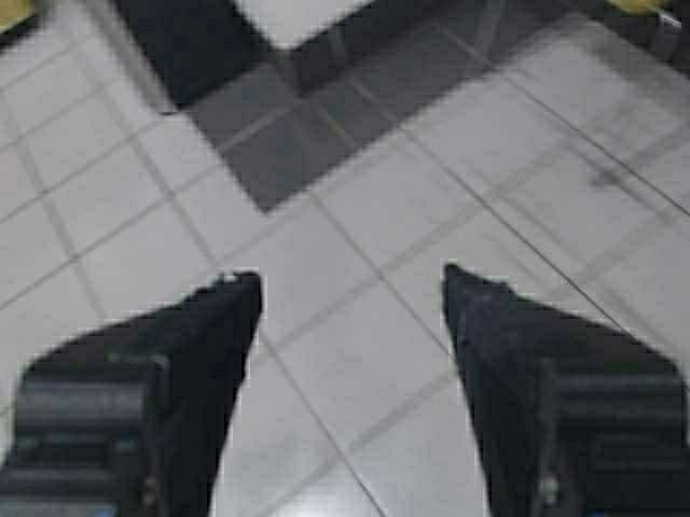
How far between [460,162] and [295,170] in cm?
40.7

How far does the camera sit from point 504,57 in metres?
1.767

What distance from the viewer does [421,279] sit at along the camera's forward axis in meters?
1.496

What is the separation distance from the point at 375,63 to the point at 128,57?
0.646m

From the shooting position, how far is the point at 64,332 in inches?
63.36

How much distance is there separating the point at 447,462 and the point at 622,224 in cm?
61.7

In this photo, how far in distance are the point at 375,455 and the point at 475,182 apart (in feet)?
2.138

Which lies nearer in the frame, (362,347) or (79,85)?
(362,347)

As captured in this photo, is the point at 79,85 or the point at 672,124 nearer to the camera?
the point at 672,124

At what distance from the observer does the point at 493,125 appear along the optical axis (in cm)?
166.8

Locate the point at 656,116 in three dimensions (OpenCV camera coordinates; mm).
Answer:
(628, -280, 1548)

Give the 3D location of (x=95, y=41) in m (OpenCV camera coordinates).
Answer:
(-0.868, -0.623, 2.144)

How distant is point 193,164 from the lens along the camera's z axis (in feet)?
5.912

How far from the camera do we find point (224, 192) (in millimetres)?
1730

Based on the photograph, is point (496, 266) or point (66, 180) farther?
point (66, 180)

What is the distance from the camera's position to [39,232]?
5.867ft

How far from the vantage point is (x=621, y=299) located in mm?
1366

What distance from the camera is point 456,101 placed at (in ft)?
5.664

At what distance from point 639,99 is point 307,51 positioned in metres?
0.808

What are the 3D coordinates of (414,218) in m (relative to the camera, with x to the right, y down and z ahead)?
(0.089, -0.053, 1.581)

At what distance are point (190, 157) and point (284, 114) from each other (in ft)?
0.887
